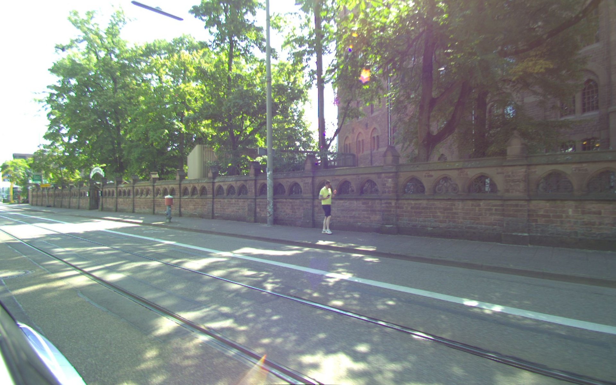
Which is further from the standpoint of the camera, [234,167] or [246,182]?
[234,167]

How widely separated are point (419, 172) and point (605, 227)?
14.4 ft

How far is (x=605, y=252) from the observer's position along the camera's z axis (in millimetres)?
6806

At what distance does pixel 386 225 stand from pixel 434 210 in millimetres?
1572

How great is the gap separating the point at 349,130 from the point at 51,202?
3914 cm

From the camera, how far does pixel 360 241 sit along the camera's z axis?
921 cm

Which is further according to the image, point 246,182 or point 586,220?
point 246,182

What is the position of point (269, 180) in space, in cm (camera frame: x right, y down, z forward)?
(-143, -46, 1387)

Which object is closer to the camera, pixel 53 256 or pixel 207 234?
pixel 53 256

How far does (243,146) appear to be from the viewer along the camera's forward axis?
19322 millimetres

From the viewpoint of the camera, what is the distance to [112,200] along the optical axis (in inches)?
1063

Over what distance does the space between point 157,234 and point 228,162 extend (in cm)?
842

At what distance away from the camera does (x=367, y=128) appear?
36353 mm

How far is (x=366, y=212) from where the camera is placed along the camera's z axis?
11116 millimetres

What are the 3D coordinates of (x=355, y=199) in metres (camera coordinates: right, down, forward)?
(1.84, 0.27, 11.37)

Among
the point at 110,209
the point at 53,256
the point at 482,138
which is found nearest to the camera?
the point at 53,256

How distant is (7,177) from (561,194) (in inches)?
3721

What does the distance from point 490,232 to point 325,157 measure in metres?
8.20

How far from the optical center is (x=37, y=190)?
4730 centimetres

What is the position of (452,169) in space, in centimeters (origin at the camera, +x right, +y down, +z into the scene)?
(433, -62, 924)

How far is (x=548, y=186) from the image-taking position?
7936mm

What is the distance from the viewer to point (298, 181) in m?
13.2

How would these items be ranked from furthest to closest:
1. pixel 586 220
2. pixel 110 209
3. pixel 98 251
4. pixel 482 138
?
pixel 110 209
pixel 482 138
pixel 98 251
pixel 586 220
